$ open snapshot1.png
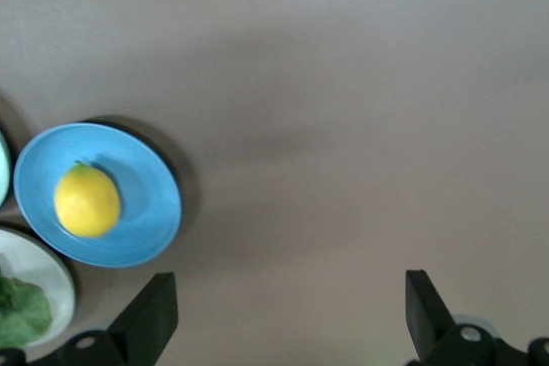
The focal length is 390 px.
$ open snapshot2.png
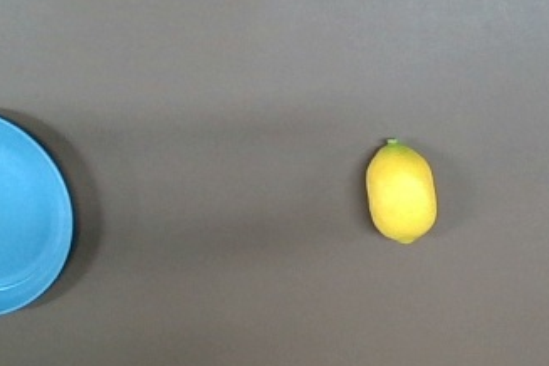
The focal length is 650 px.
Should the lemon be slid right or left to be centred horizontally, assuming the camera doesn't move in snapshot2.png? left
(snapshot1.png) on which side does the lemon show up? left
